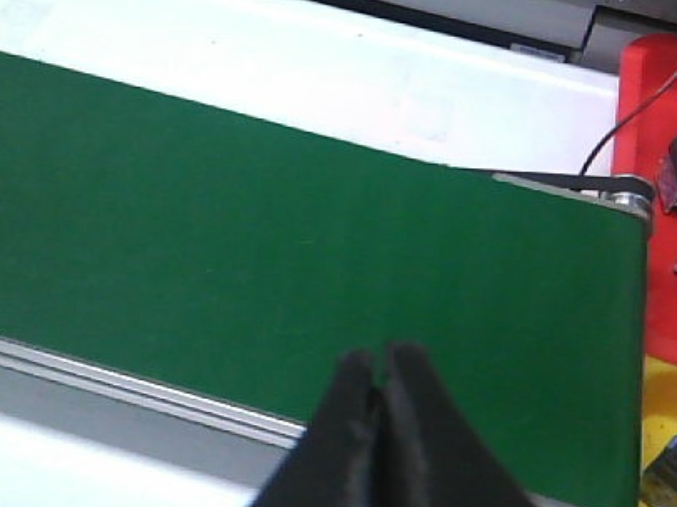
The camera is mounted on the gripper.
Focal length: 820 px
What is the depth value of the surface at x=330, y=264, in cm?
35cm.
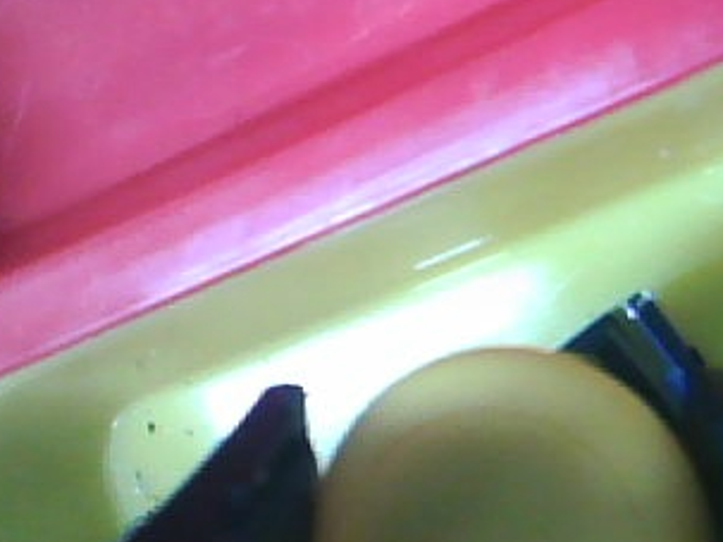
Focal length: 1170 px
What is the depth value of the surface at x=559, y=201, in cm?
17cm.
